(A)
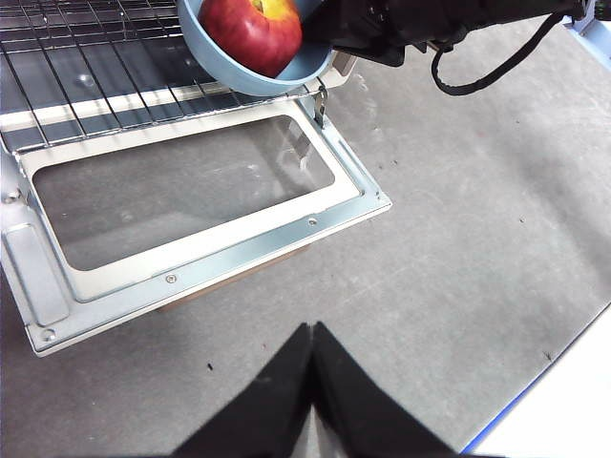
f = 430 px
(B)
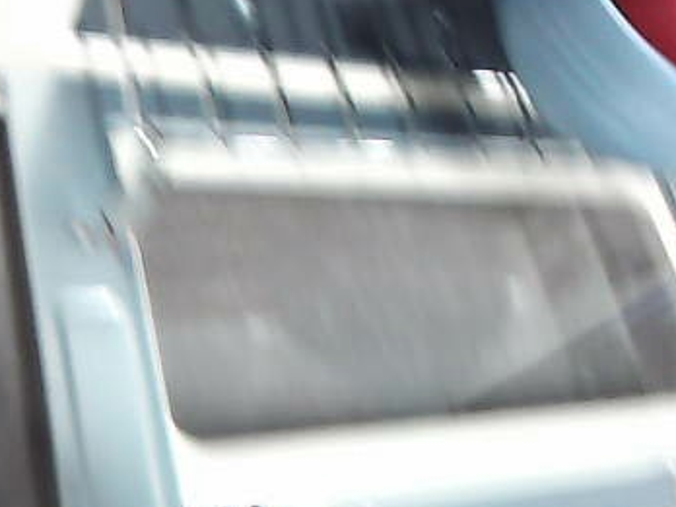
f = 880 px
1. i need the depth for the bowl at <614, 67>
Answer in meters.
~0.285m.
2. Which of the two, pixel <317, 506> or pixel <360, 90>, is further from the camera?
Pixel <360, 90>.
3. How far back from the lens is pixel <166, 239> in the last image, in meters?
~0.317m.
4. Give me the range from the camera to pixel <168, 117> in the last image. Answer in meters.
~0.304m.
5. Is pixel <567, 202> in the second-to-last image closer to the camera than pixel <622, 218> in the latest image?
No.
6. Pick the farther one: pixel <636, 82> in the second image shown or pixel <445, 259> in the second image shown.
Pixel <445, 259> in the second image shown.
